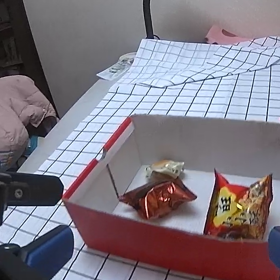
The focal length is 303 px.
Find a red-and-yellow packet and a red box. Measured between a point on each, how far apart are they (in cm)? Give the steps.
Red-and-yellow packet: pixel (239, 206), depth ~ 37.6 cm
Red box: pixel (178, 247), depth ~ 33.0 cm
Offset in the image plane ~ 8.7 cm
Depth offset = 37.6 - 33.0 = 4.6 cm
Total distance = sqrt(offset in the image plane**2 + depth offset**2) = sqrt(8.7**2 + 4.6**2) = 9.8 cm
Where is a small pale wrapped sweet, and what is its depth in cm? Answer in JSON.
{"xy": [164, 168], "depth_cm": 50.5}
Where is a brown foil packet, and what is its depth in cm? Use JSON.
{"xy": [160, 198], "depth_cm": 43.8}
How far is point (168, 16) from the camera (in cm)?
111.7
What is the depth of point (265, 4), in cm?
100.0
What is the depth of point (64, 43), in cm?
125.6
